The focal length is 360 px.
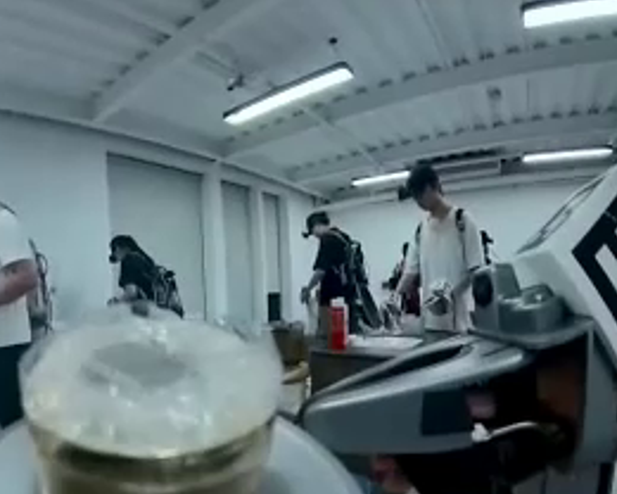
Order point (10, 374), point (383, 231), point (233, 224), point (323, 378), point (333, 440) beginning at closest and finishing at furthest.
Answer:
point (333, 440), point (10, 374), point (323, 378), point (233, 224), point (383, 231)

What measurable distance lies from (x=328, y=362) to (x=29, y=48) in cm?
291.2

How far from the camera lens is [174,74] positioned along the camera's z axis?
2.98 meters

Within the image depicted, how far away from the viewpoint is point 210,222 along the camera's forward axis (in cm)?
464.6

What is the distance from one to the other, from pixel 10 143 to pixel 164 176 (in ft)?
6.33

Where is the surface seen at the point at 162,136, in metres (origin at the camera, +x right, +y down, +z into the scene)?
(-1.516, -1.286, 3.771)

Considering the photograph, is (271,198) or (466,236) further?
(271,198)

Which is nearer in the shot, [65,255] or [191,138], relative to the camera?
[65,255]

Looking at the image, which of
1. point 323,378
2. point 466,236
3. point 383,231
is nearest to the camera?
point 323,378

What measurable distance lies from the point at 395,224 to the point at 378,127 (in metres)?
1.73

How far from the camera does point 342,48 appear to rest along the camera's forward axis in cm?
312.0

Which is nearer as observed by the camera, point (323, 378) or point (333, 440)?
point (333, 440)

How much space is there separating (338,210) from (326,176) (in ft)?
2.44

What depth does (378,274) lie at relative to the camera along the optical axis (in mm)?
6241

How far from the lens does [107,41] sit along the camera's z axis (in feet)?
7.53

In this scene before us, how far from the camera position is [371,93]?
3930mm

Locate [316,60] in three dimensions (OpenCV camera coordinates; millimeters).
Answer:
(154, -1624, 3228)

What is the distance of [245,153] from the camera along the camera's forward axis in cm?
458.9

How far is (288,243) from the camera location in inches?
231.97

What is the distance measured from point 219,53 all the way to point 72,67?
3.956ft

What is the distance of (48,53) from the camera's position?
85.11 inches

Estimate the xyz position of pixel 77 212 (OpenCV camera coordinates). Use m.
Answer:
(-2.104, -0.417, 2.911)

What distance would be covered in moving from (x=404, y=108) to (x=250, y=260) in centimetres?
285.1
